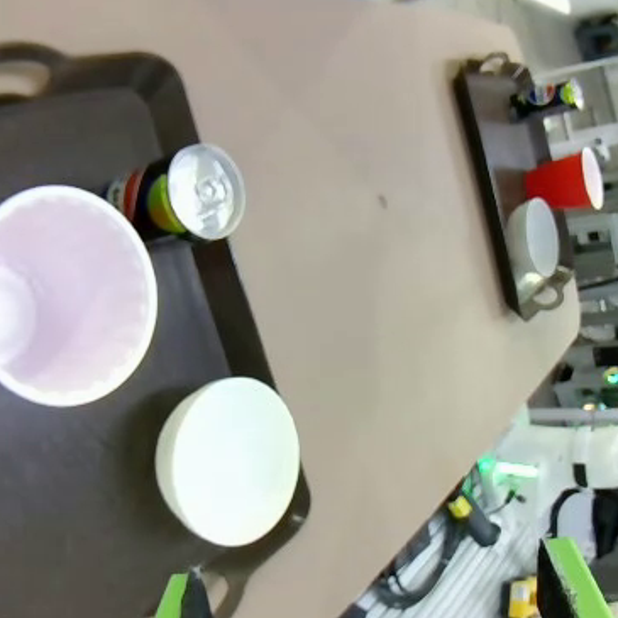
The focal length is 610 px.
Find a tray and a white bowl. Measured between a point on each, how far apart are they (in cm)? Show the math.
Tray: at (48, 530), depth ≈ 33.7 cm
White bowl: at (229, 463), depth ≈ 39.2 cm
Difference across the image ≈ 11.5 cm
Depth difference = 39.2 - 33.7 = 5.5 cm
Straight-line distance = √(difference across the image² + depth difference²) = √(11.5² + 5.5²) = 12.7 cm
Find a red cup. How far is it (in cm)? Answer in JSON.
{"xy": [571, 180], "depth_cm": 88.2}
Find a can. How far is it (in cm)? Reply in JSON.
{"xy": [187, 195], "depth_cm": 32.0}
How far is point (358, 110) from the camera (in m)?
0.618
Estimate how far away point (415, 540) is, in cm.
89.1
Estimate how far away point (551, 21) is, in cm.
387.3
